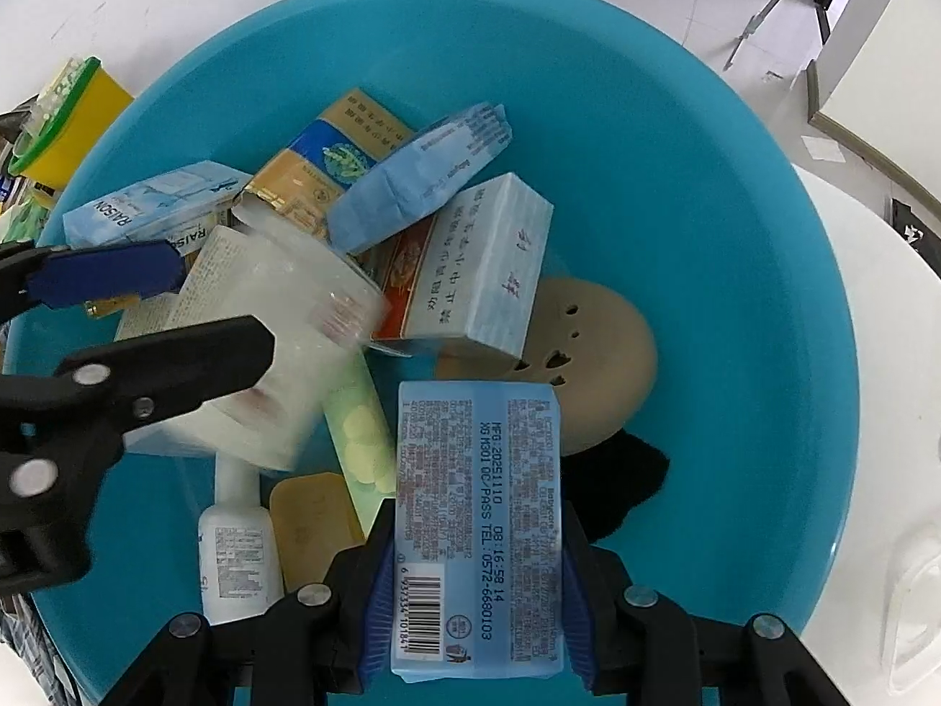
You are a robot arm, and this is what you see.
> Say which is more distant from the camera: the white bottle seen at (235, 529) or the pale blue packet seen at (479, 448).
The white bottle.
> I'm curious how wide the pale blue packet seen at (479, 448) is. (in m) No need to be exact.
0.04 meters.
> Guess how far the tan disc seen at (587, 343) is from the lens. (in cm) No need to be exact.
14 centimeters.
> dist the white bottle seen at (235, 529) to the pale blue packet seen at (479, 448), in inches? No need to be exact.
5 inches.
